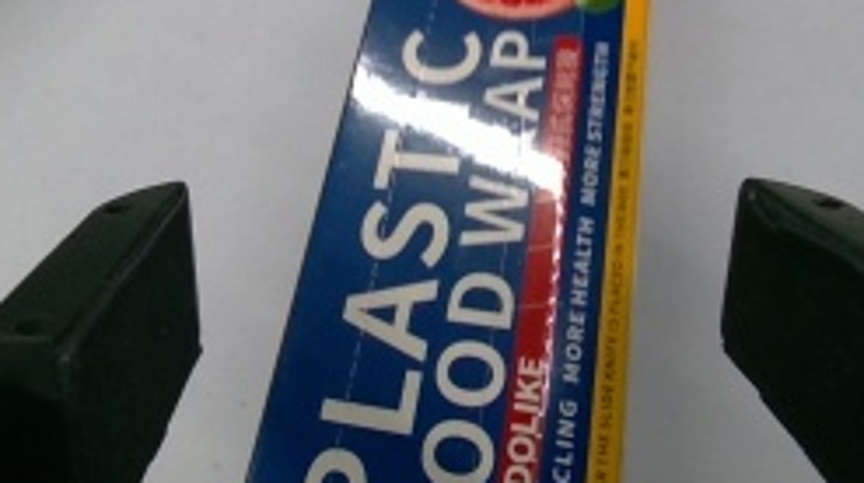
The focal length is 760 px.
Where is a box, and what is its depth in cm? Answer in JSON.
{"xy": [435, 481], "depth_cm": 10.7}
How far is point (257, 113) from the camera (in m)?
0.206
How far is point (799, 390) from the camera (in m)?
0.084
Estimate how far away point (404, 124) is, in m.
0.136
